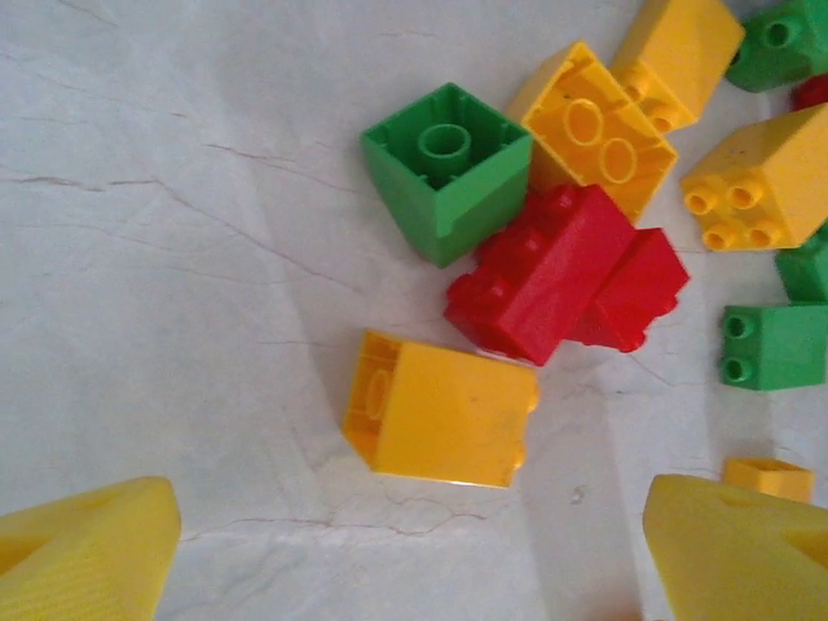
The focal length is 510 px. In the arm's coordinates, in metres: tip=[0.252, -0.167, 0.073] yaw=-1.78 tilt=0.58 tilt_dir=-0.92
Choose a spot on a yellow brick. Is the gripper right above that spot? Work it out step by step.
Yellow brick: pixel (440, 412)
Where the gripper would land: (359, 457)
Offset right in the picture ≈ 0.018 m
Offset up in the picture ≈ 0.011 m
Picture right, in the arm's axes = (cos(yaw), sin(yaw)) = (cos(-1.78), sin(-1.78)) = (-0.208, -0.978)
Picture up, in the arm's axes = (-sin(yaw), cos(yaw)) = (0.978, -0.208)
Move = offset right × picture right + offset up × picture up = 0.018 × (-0.208, -0.978) + 0.011 × (0.978, -0.208) = (0.007, -0.020) m
Target = tip + move = (0.252, -0.167) + (0.007, -0.020) = (0.259, -0.187) m
Length of the move = √(0.007² + (-0.020)²) = 0.021 m
Lined up (within 0.02 m)? 0.021 ≥ 0.02, so no
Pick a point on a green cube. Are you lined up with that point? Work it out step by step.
Green cube: pixel (446, 168)
Where the gripper would land: (359, 457)
Offset right in the picture ≈ 0.024 m
Offset up in the picture ≈ 0.070 m
Picture right, in the arm's axes = (cos(yaw), sin(yaw)) = (cos(-1.78), sin(-1.78)) = (-0.208, -0.978)
Picture up, in the arm's axes = (-sin(yaw), cos(yaw)) = (0.978, -0.208)
Move = offset right × picture right + offset up × picture up = 0.024 × (-0.208, -0.978) + 0.070 × (0.978, -0.208) = (0.063, -0.038) m
Target = tip + move = (0.252, -0.167) + (0.063, -0.038) = (0.315, -0.205) m
Length of the move = √(0.063² + (-0.038)²) = 0.074 m
Lined up (within 0.02 m)? 0.074 ≥ 0.02, so no
